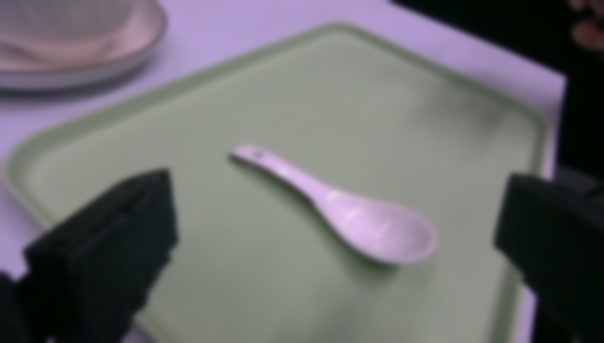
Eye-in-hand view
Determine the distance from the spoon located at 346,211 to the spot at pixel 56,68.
0.235 m

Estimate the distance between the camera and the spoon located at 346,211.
0.194 m

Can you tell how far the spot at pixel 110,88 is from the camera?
0.247 m

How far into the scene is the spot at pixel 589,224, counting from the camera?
0.064 m

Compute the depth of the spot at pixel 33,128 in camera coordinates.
0.205 m

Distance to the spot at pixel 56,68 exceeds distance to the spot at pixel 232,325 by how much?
0.097 m

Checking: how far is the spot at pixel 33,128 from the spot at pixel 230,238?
0.148 m

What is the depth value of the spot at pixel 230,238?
0.174 m

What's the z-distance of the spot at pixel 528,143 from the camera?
0.306 m

